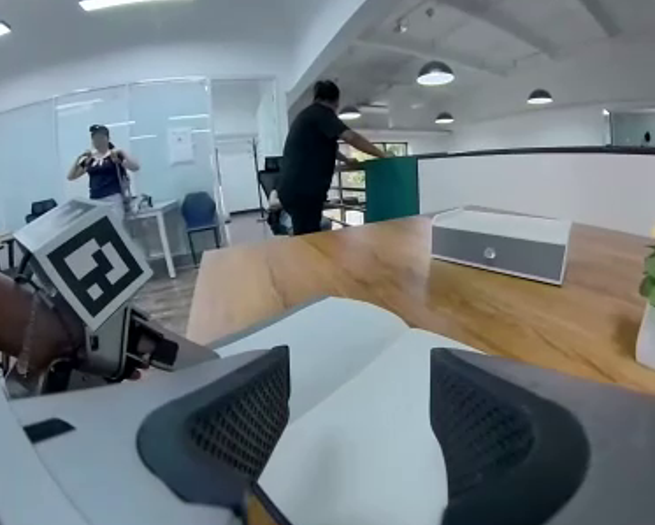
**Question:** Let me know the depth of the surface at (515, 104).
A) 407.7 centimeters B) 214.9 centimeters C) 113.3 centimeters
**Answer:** A

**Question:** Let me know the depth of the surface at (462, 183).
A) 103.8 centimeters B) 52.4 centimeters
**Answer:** A

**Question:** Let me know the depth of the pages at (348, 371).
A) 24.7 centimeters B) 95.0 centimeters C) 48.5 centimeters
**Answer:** A

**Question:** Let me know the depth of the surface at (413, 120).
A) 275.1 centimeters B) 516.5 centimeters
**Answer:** B

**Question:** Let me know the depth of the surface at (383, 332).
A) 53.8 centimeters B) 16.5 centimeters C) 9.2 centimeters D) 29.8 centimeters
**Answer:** D

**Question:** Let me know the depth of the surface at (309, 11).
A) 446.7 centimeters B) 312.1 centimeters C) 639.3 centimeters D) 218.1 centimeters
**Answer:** D

